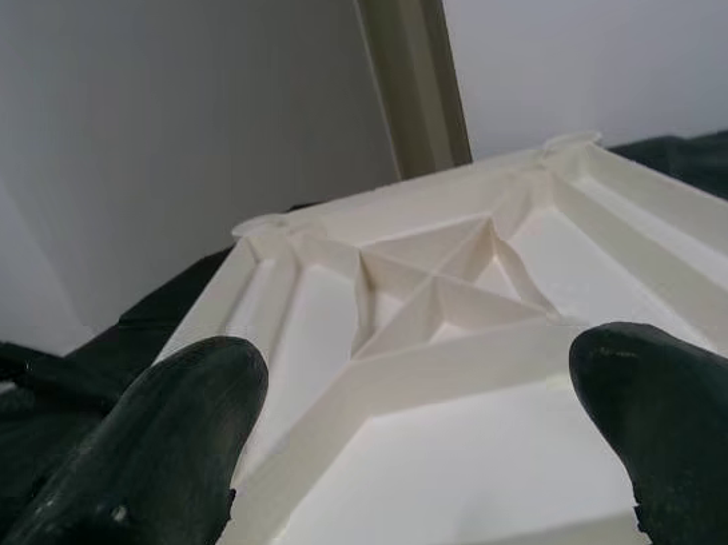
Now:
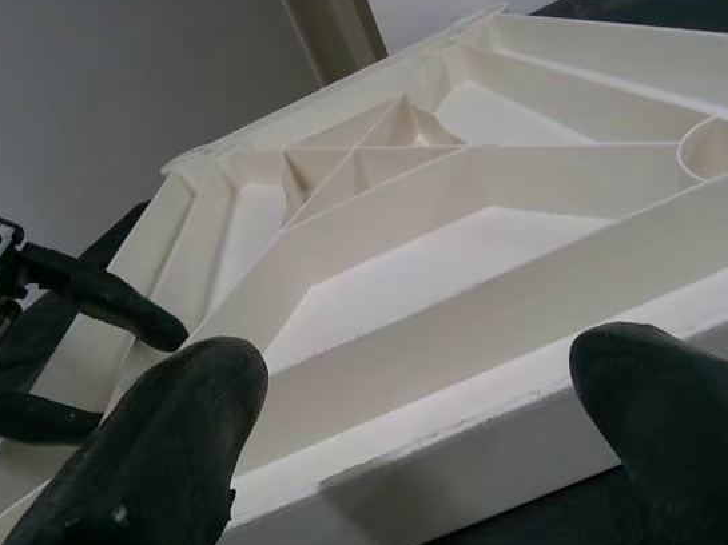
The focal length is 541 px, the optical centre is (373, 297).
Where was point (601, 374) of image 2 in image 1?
on the gripper
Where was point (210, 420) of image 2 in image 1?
on the gripper
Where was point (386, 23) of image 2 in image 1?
[479, 129]
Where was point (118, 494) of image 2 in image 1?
on the gripper
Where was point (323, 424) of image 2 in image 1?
out of view
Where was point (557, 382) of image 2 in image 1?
out of view
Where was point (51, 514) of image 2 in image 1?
on the gripper
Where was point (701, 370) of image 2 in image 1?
on the gripper
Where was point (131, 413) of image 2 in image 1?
on the gripper
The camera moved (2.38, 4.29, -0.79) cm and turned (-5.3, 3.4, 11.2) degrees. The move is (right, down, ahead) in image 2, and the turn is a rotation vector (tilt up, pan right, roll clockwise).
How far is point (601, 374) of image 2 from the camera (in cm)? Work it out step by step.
In image 1: it moves with the camera, so can't triangulate
Depth by eye ≈ 9.1 cm
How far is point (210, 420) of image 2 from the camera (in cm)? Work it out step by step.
In image 1: it moves with the camera, so can't triangulate
Depth by eye ≈ 7.7 cm
